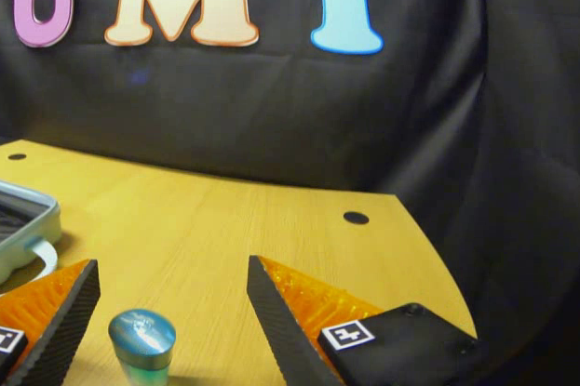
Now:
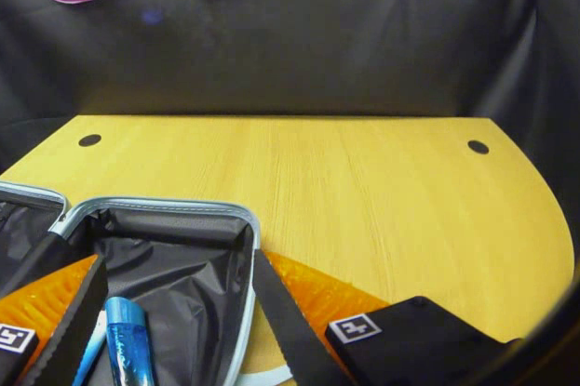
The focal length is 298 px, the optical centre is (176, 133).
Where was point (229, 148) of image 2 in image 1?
[105, 180]
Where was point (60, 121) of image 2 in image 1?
[6, 140]
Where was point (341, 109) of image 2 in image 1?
[224, 166]
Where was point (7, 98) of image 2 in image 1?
out of view
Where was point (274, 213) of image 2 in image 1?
[99, 230]
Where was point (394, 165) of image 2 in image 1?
[241, 217]
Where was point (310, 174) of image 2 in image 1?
[152, 209]
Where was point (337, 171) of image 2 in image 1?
[178, 211]
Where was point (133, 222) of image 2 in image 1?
out of view
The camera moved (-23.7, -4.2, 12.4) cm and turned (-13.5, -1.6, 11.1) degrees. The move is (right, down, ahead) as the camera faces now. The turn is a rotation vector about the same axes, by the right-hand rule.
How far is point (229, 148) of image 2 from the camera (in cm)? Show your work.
Match in image 1: (105, 180)
Lens distortion: too large to triangulate
Depth ≈ 57.2 cm
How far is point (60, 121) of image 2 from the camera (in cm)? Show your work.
Match in image 1: (6, 140)
Lens distortion: too large to triangulate
Depth ≈ 78.2 cm
